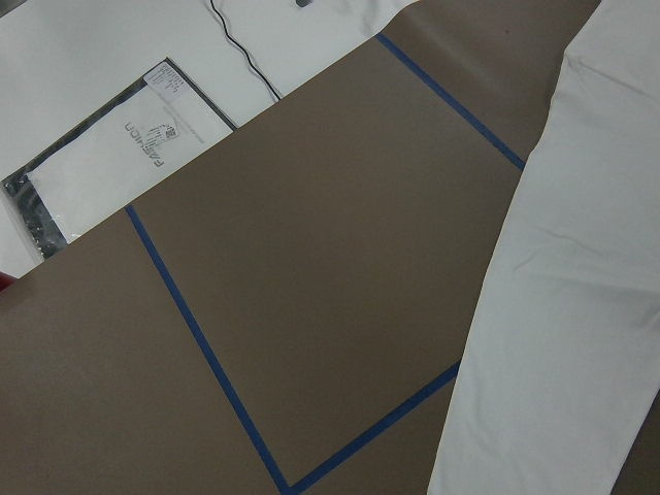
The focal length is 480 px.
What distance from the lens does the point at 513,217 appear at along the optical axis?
51.3 centimetres

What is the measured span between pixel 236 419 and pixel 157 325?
0.473ft

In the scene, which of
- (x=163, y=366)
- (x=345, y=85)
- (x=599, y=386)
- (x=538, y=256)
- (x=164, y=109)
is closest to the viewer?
(x=599, y=386)

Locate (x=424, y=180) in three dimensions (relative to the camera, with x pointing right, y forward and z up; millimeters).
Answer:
(107, 549, 79)

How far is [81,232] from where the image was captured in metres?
0.733

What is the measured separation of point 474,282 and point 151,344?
35.9 cm

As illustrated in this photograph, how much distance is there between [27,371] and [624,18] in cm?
82.5

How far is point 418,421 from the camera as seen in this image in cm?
45.6

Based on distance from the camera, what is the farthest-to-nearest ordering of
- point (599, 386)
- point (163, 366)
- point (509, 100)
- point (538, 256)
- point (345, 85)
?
point (345, 85) > point (509, 100) > point (163, 366) > point (538, 256) > point (599, 386)

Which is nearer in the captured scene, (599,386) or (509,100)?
(599,386)

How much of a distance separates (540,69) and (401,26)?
189 millimetres

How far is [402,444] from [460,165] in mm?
307

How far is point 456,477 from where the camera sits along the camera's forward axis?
0.432m

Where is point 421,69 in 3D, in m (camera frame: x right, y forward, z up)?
(0.115, 0.608, 0.229)

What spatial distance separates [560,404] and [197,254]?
0.413m

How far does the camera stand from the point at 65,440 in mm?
513

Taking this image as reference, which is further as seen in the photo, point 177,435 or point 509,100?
point 509,100

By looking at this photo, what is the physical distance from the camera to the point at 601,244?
1.587 ft

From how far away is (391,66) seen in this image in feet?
2.029

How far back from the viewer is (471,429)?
0.444m

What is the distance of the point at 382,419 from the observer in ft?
1.519

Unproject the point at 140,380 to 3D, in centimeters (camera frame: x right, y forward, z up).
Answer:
(-20.7, 52.3, -14.2)

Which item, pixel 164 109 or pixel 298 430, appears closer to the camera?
pixel 298 430
